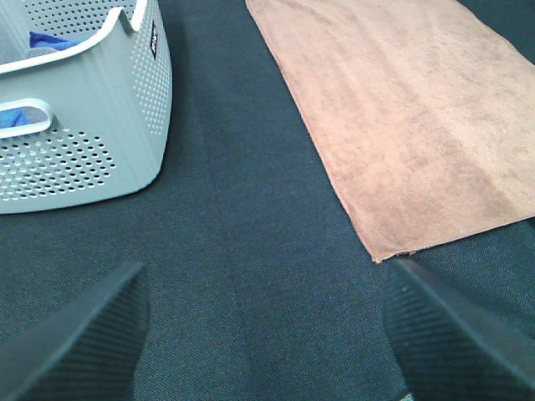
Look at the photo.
Horizontal alignment with the towel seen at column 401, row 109 requires moving which way, left or right?
right

how far ahead of the gripper tips is the towel along its axis
0.412m

